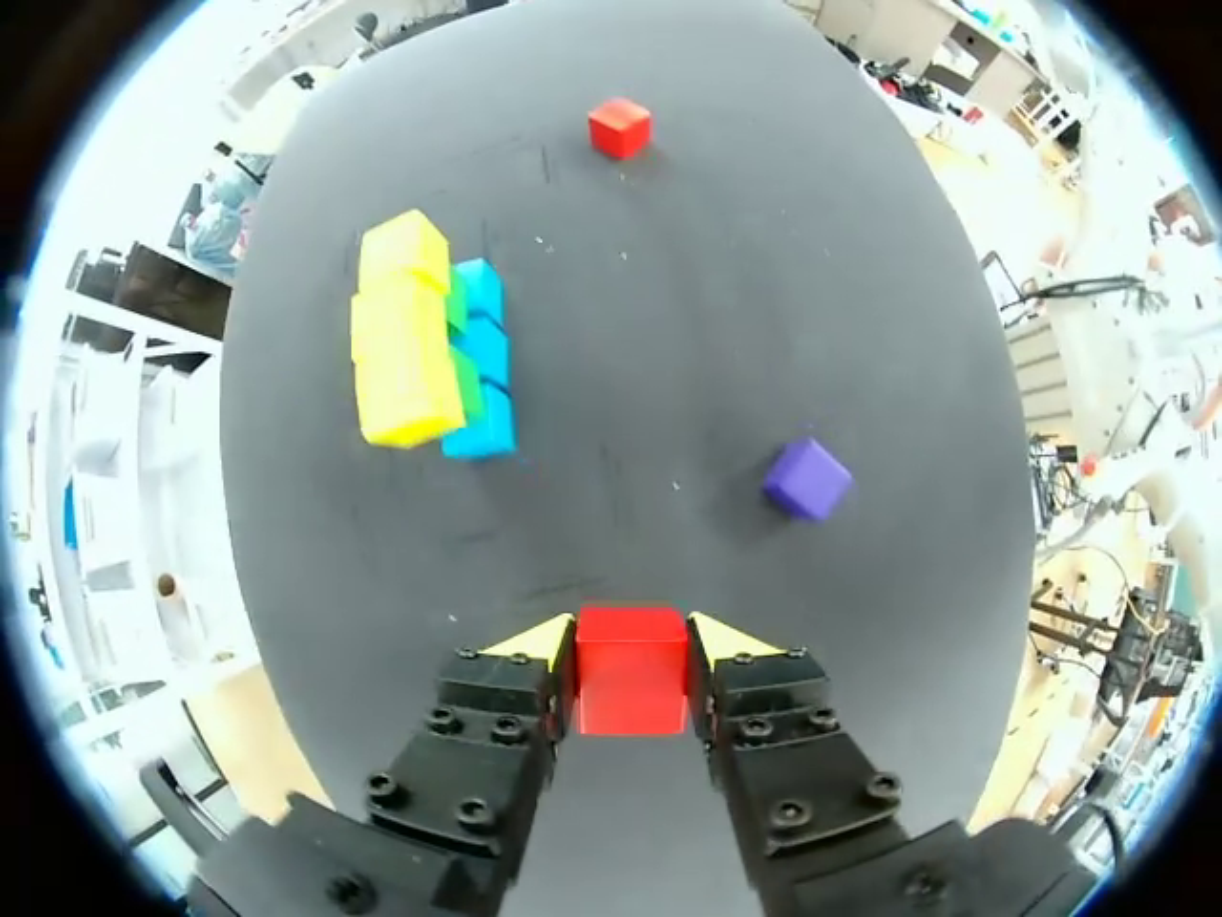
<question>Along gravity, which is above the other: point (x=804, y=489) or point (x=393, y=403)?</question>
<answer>point (x=393, y=403)</answer>
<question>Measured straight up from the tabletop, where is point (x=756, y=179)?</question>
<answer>0.0 cm</answer>
